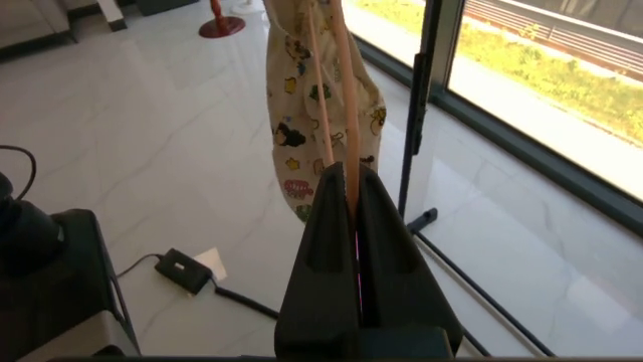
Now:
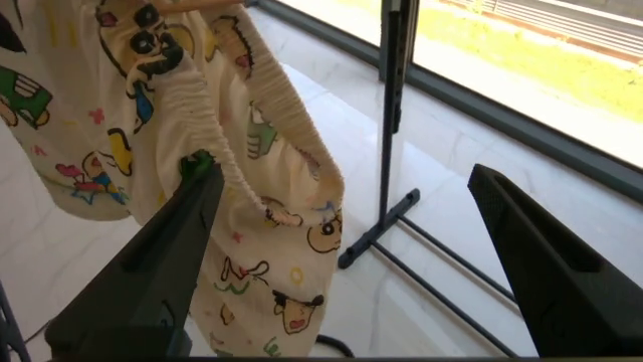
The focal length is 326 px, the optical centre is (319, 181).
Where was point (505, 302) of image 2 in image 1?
[507, 322]
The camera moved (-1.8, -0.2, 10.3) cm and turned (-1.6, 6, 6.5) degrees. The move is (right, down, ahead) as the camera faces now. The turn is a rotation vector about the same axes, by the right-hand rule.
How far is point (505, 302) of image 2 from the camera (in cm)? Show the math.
Same point in image 1: (507, 322)
Lens distortion: small
With the camera's turn undone = (507, 322) rotated by (1.6, -6, -6.5) degrees = (475, 285)
Shift in x = 475 − 505 = -30 px
Pixels from centre = 475 − 319 = 156 px
Depth = (focal length × move right − pixels from centre × move ahead) / shift = (326 × (-1.8) − 156 × 10.3) / (-30) = (-586.8 − 1606.8) / (-30) = -2193.6 / (-30) = 73.1 cm
